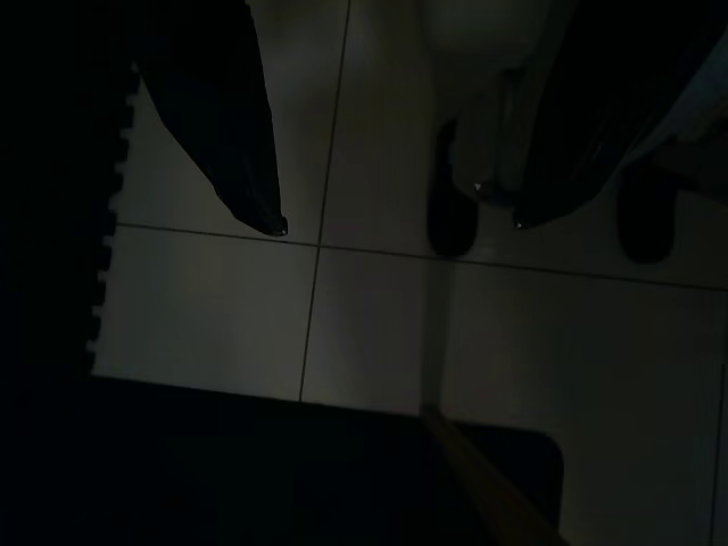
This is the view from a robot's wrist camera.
Prompt: depth of the surface at (145, 132)
I need it in centimetres. Answer in a sentence.
Response: The distance between the lens and the surface at (145, 132) is 71.6 cm.

Prompt: How far apart, point to point, are the surface at (618, 192) and the surface at (399, 226) (centimetres)? Answer in a sentence.
Response: Taking depth into account, the surface at (618, 192) and the surface at (399, 226) are 32.0 cm apart.

Prompt: Is the surface at (345, 155) in excess of 91 cm from the lens?
Response: Nope

